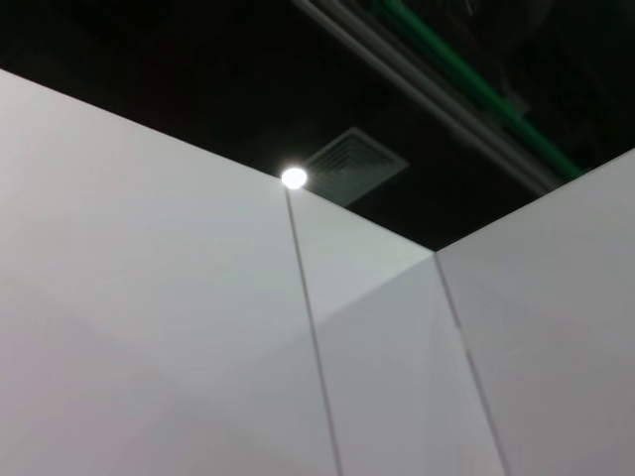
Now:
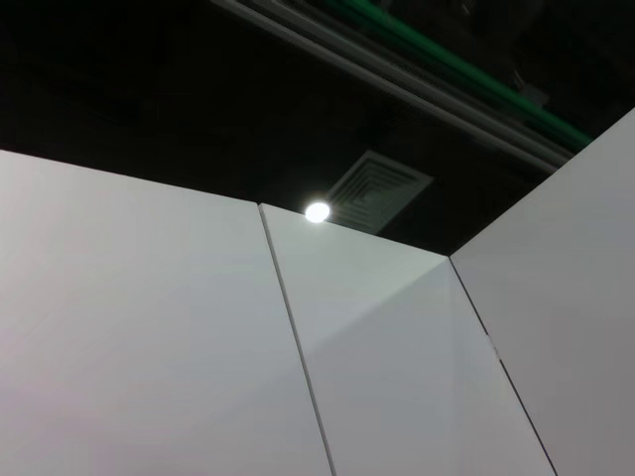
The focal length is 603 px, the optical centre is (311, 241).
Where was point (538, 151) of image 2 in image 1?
[509, 156]
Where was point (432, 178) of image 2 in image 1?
[407, 164]
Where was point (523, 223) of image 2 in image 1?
[507, 236]
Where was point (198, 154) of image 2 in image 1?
[191, 100]
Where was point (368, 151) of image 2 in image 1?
[353, 127]
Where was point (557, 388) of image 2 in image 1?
[511, 383]
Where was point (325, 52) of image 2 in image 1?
[335, 25]
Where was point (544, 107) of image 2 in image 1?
[523, 115]
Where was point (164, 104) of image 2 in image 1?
[166, 46]
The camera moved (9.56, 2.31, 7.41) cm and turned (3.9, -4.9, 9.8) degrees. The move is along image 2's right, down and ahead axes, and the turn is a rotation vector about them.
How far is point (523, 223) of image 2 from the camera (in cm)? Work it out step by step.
Match in image 1: (507, 236)
Lens distortion: small
Without the rotation = (507, 236) rotated by (-3.9, 4.9, -9.8) degrees = (565, 239)
Shift in x = 565 - 523 = 42 px
Pixels from centre = 565 - 311 = 254 px
Depth = (focal length * move right - pixels from centre * move ahead) / shift = (603 * 9.56 - 254 * 7.41) / 42 = (5764.68 - 1882.14) / 42 = 3882.54 / 42 = 92.4 cm
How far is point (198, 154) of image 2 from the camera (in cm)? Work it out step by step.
Match in image 1: (191, 100)
Lens distortion: small
Without the rotation = (191, 100) rotated by (-3.9, 4.9, -9.8) degrees = (227, 162)
Shift in x = 227 - 198 = 29 px
Pixels from centre = 227 - 311 = -84 px
Depth = (focal length * move right - pixels from centre * move ahead) / shift = (603 * 9.56 - (-84) * 7.41) / 29 = (5764.68 - (-622.44)) / 29 = 6387.12 / 29 = 220.2 cm
